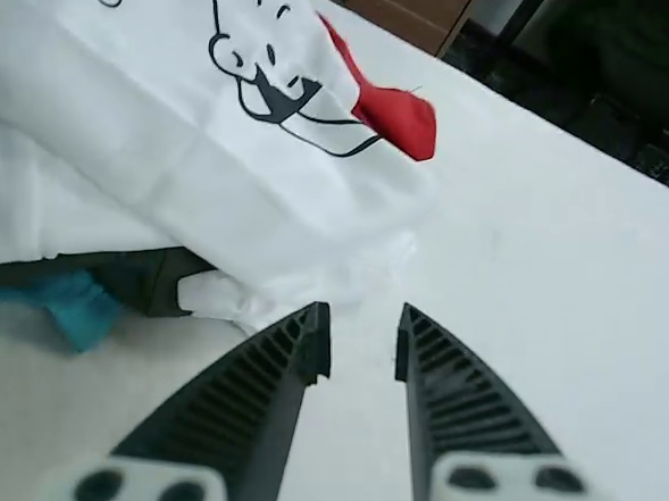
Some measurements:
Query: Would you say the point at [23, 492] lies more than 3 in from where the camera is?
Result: yes
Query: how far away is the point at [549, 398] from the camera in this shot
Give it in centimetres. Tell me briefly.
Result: In camera coordinates, the point at [549, 398] has a depth of 28 cm.
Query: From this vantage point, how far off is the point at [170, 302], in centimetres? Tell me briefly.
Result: The point at [170, 302] appears at a camera distance of 21 cm.
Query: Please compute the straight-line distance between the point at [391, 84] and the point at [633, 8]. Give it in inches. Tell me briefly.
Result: The 3D distance between the point at [391, 84] and the point at [633, 8] comes to 64 in.
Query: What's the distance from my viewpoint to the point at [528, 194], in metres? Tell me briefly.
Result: In this image, the depth of the point at [528, 194] is roughly 0.38 m.
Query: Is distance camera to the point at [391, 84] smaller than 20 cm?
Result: no
